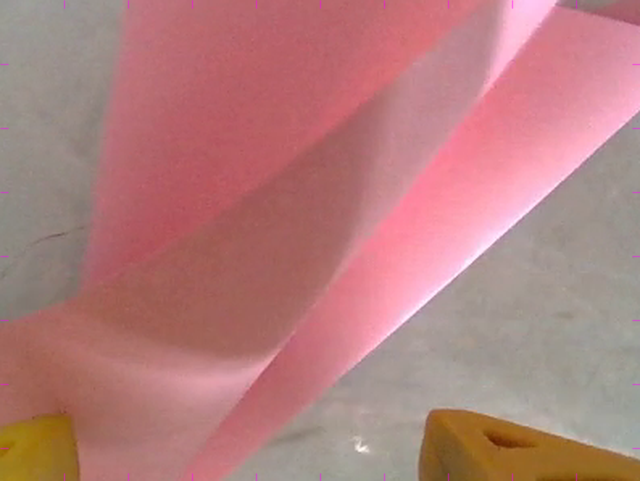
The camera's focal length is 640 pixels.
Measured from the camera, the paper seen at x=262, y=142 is 4.3 inches away.
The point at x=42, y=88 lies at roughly 4.7 inches from the camera.
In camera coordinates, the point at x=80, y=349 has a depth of 5.0 inches.
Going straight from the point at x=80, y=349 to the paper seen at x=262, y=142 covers 2.3 inches.
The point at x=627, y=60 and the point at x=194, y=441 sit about 4.0 inches from each other.
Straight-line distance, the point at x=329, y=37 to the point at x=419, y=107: 0.7 inches.
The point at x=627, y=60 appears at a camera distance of 3.6 inches.
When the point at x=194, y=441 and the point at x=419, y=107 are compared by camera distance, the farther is the point at x=194, y=441.
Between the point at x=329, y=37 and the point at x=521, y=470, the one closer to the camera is the point at x=521, y=470.
